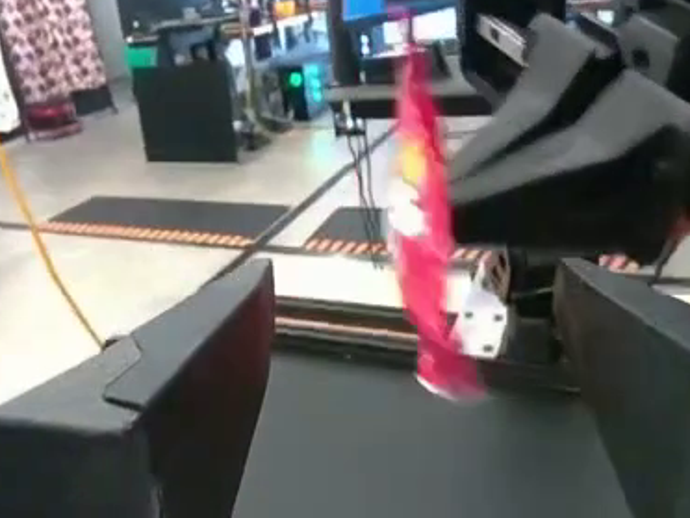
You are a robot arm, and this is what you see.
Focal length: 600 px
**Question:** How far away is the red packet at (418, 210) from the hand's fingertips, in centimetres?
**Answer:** 1.6

